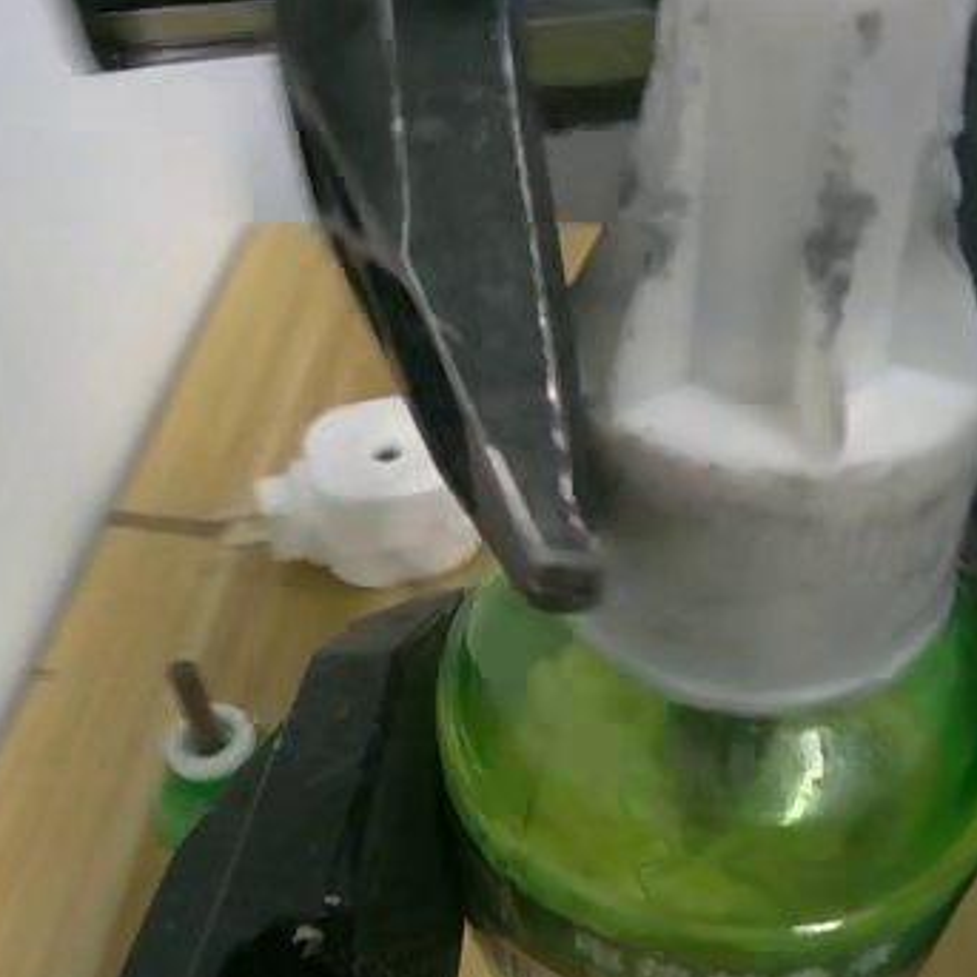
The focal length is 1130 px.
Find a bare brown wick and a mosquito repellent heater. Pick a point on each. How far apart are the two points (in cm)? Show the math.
Bare brown wick: at (197, 744), depth ≈ 26.1 cm
Mosquito repellent heater: at (380, 488), depth ≈ 34.2 cm
Offset in the image plane ≈ 6.8 cm
Depth offset = 34.2 - 26.1 = 8.1 cm
Total distance = √(offset in the image plane² + depth offset²) = √(6.8² + 8.1²) = 10.6 cm
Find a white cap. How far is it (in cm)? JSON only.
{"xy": [804, 286], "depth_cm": 5.5}
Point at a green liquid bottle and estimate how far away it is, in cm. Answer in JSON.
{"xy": [722, 855], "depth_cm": 6.8}
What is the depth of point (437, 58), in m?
0.064
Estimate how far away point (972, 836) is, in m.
0.073
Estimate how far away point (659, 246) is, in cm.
5.6
